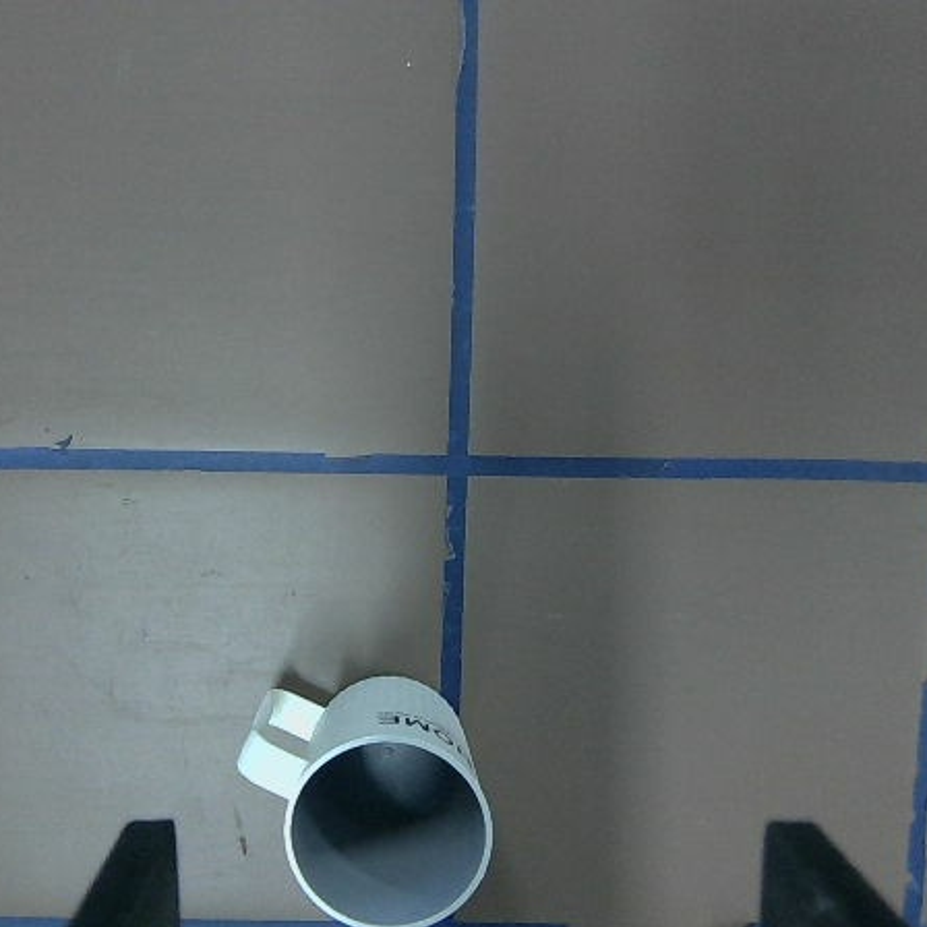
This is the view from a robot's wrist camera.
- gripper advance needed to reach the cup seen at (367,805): 30.2cm
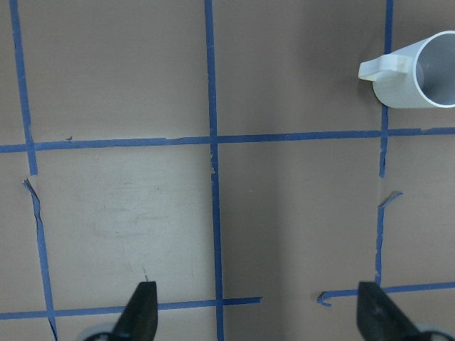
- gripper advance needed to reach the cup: 21.3cm
